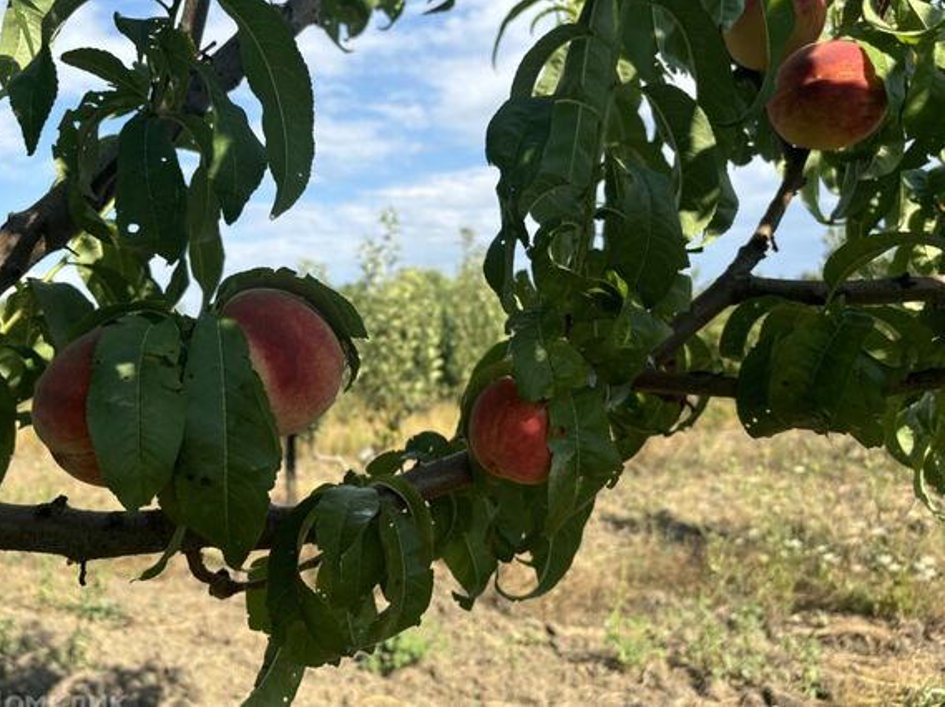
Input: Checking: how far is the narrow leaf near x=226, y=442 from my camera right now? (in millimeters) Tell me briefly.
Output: It's roughly 747 mm from the lens.
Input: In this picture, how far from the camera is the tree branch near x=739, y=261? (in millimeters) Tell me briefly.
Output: Its depth is about 1015 mm.
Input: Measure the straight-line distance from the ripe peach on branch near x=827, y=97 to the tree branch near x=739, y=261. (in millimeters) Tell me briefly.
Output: Somewhere around 110 mm.
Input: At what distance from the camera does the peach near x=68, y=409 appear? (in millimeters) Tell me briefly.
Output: It's about 809 mm away.
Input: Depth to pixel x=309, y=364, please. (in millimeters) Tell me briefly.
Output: About 844 mm from the camera.
